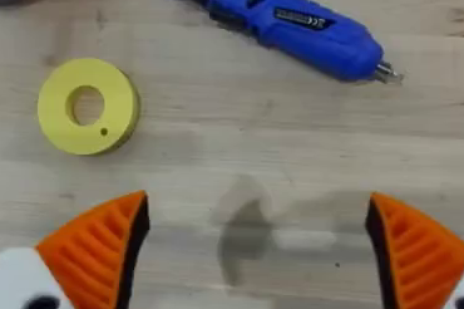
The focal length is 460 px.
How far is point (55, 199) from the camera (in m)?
0.422
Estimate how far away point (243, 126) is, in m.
0.414
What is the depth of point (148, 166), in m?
0.418
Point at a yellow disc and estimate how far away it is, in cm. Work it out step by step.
Pixel: (82, 140)
Opposite edges: (38, 106), (137, 106)
Apparent size = 137 - 38 = 99 px
True size ≈ 9.1 cm
Depth = focal length · true size / apparent size = 460 · 9.1 / 99 = 42.3 cm
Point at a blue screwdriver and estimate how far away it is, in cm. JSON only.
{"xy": [260, 6], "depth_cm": 37.9}
